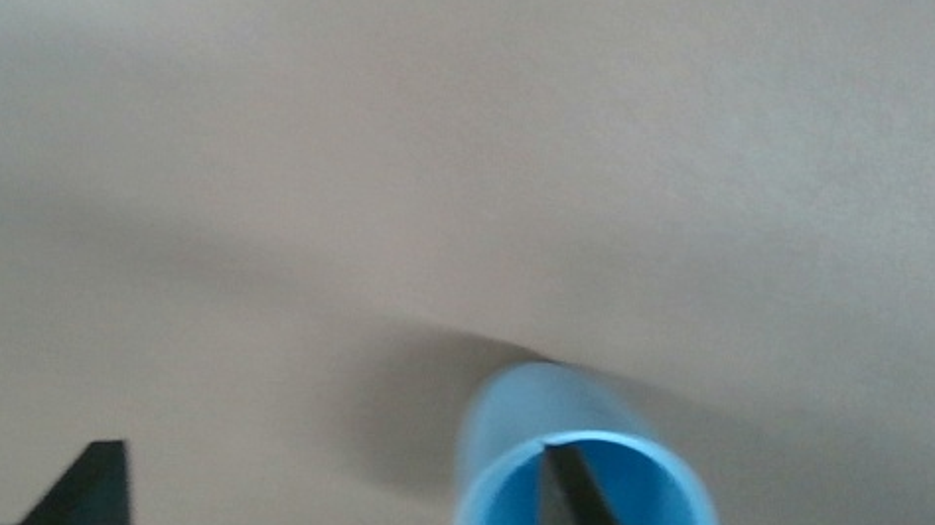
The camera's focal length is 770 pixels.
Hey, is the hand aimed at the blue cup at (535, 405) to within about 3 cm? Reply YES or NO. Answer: NO
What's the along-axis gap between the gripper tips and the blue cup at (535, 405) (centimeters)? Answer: 10.2 cm
